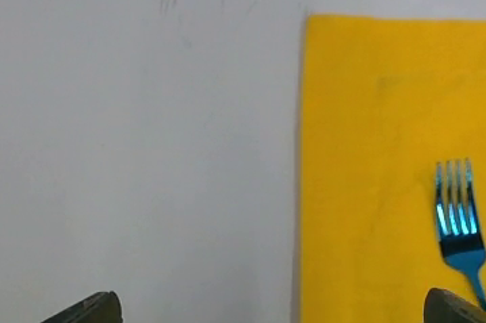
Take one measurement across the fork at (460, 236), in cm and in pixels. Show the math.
Real span ≈ 2.2 cm
Endpoints: (439, 240), (480, 233)
Apparent span = √((480 - 439)² + (240 - 233)²) = 42 px
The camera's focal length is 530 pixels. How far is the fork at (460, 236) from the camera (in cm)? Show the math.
Distance from the camera = focal length · real span / apparent span = 530 · 2.2 / 42 = 27.8 cm
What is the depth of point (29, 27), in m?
0.345
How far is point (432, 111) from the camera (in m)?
0.308
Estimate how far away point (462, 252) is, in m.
0.274
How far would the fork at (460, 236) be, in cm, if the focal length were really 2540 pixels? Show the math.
Distance from the camera = focal length · real span / apparent span = 2540 · 2.2 / 42 = 133.0 cm
